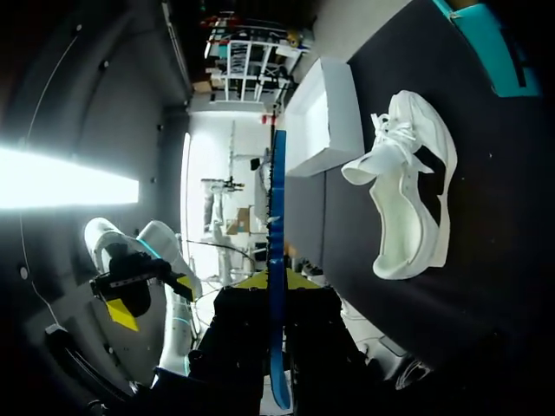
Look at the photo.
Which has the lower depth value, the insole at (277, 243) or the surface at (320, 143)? The insole at (277, 243).
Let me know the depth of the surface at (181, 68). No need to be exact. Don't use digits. Ten feet.
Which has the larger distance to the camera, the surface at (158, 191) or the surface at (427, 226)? The surface at (158, 191).
